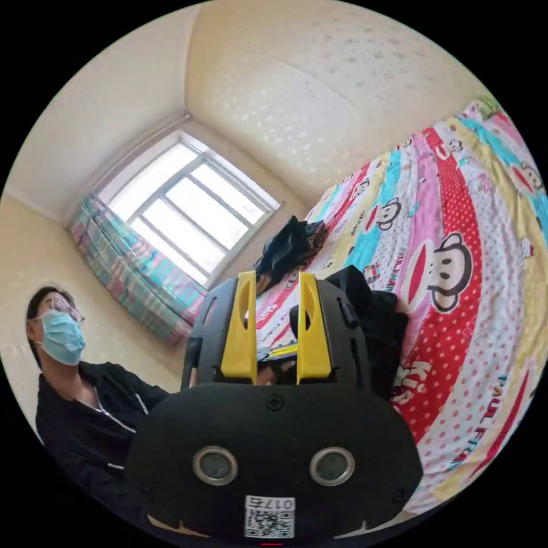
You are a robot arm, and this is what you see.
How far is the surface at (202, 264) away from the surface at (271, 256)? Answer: About 103.9 centimetres.
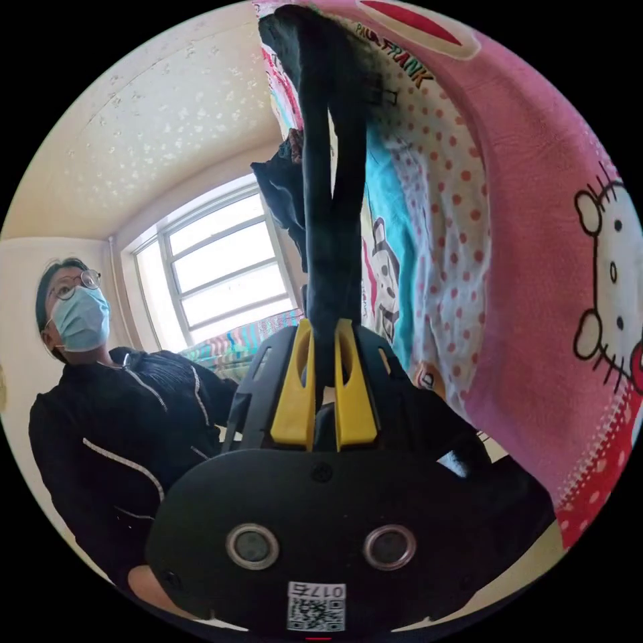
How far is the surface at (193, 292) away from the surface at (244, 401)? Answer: About 187.3 centimetres.
